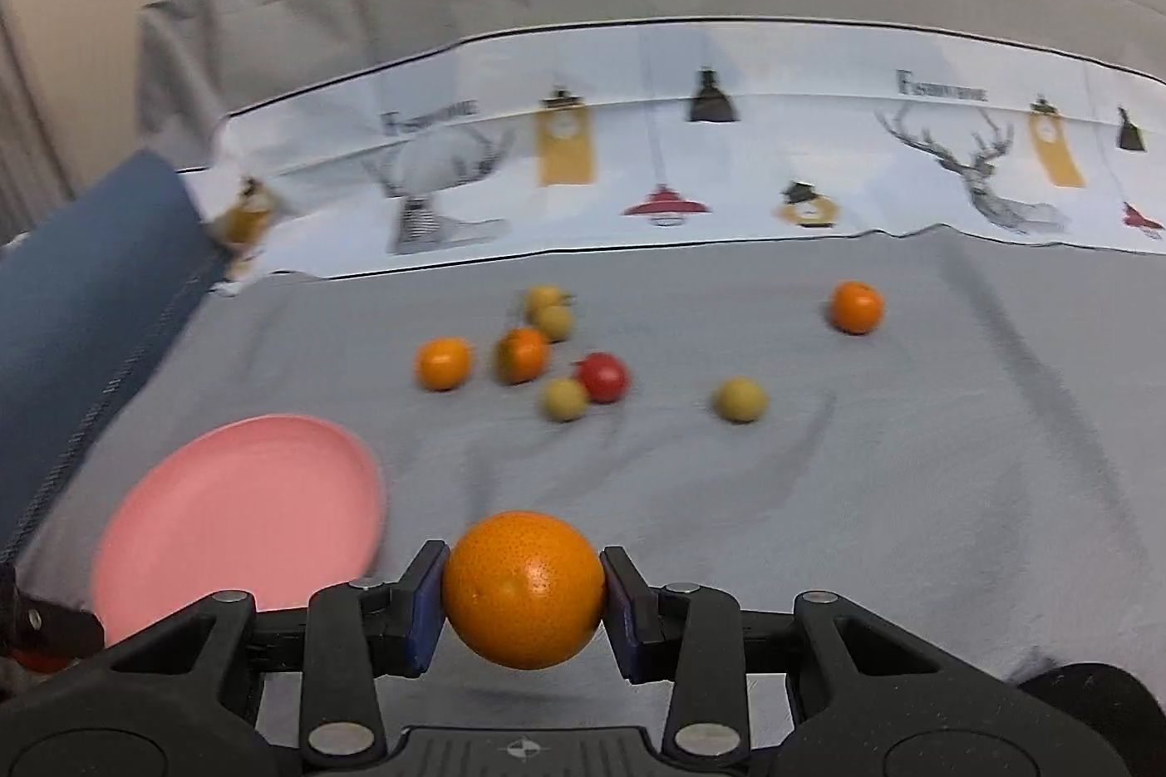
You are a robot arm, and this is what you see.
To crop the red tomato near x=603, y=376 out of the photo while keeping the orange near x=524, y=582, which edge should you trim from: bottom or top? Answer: top
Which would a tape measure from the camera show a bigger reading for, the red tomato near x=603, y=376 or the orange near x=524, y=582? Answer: the red tomato
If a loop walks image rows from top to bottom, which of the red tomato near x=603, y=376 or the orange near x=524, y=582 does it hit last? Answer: the orange
